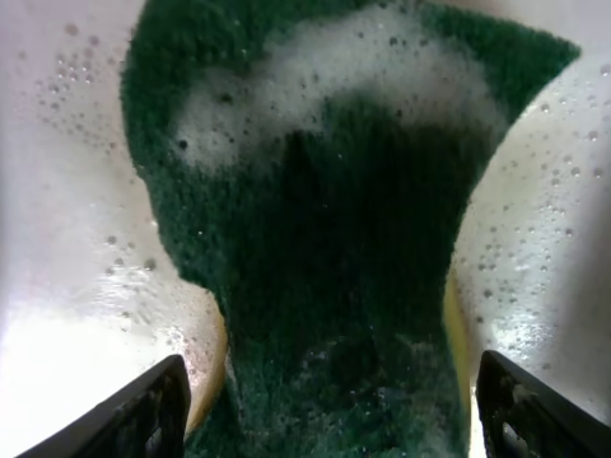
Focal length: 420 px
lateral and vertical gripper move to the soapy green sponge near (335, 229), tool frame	right by 0.1 cm; up by 3.4 cm
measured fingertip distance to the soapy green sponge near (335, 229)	3.5 cm
